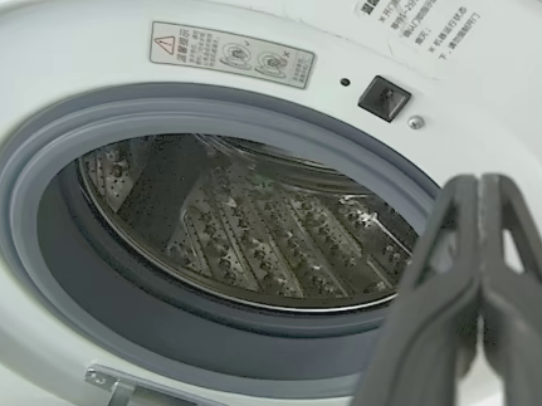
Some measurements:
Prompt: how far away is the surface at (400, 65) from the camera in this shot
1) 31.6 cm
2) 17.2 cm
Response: 1)

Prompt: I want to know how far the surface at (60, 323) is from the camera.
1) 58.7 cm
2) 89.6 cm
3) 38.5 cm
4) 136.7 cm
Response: 1)

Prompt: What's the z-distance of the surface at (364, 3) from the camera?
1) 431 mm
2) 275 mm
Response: 2)

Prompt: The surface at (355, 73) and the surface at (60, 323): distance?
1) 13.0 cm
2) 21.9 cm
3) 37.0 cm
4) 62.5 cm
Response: 3)

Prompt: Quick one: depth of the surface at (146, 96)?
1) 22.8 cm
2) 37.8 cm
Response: 2)

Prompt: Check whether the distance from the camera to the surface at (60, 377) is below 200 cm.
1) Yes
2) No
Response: 1)

